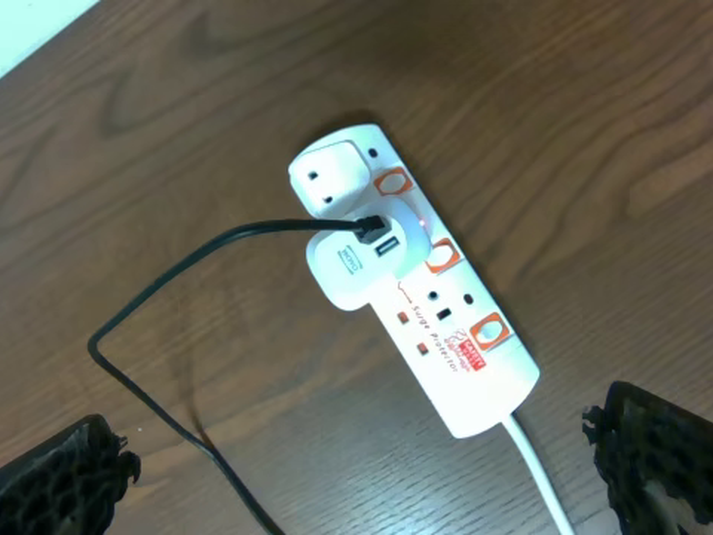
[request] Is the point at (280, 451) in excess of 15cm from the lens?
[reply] Yes
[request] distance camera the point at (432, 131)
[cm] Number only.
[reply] 32.5
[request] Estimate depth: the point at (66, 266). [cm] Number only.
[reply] 36.5
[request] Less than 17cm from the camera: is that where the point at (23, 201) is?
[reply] No
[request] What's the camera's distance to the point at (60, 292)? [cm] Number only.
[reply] 36.5
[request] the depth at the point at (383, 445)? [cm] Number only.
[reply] 32.3
